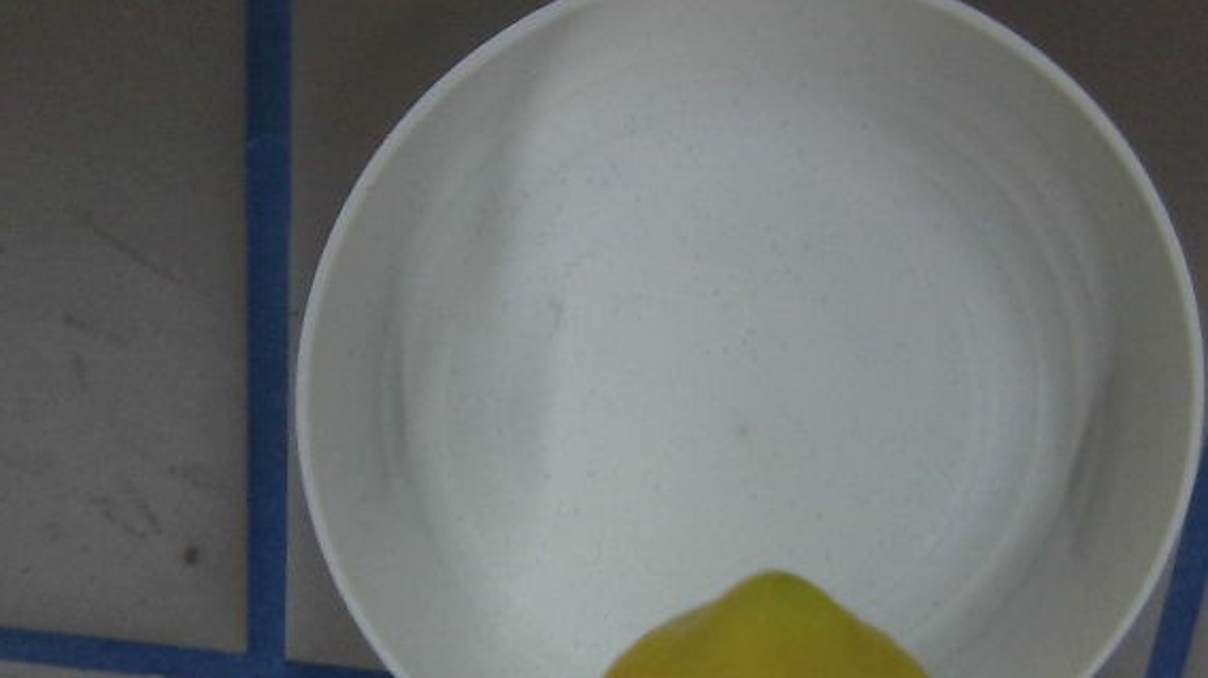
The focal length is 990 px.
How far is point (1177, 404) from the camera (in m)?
0.220
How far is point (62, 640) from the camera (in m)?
0.258
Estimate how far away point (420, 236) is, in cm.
21.9
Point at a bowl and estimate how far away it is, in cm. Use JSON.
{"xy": [753, 266], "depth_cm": 23.0}
